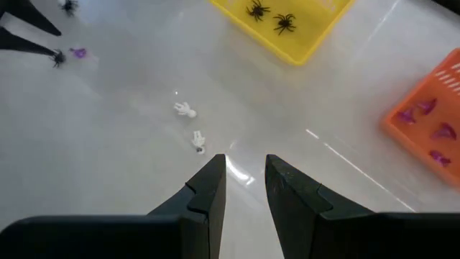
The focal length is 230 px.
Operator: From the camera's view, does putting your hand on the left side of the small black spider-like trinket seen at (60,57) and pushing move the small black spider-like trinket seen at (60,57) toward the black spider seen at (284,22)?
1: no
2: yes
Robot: 2
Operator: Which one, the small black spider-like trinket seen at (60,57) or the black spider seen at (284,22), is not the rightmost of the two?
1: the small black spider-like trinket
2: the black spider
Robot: 1
